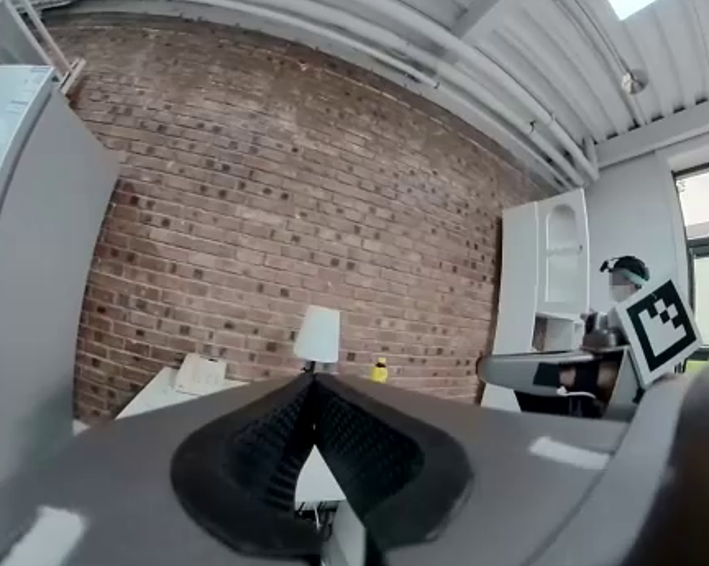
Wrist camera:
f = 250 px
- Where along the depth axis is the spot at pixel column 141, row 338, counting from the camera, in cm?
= 76.8
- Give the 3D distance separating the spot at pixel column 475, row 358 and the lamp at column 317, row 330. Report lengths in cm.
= 123.4
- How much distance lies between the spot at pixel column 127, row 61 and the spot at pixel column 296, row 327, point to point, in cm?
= 161.7
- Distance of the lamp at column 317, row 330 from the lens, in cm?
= 82.2
